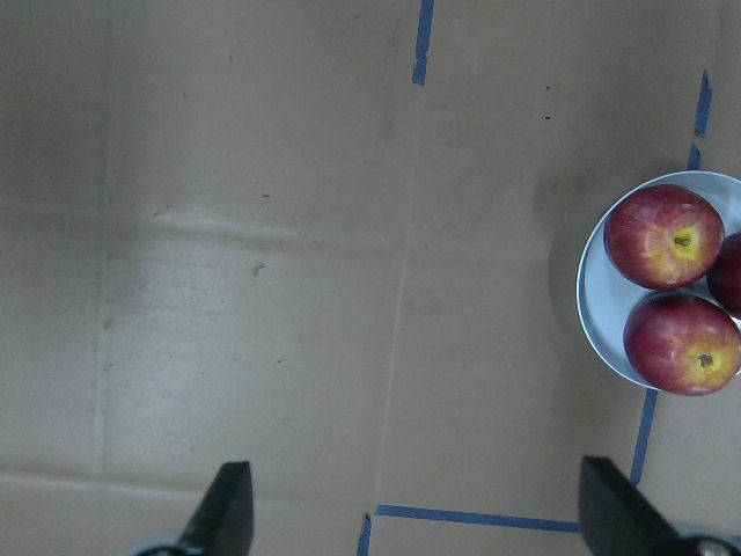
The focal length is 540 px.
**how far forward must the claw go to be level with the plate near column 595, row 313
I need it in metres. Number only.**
0.300

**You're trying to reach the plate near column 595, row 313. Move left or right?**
right

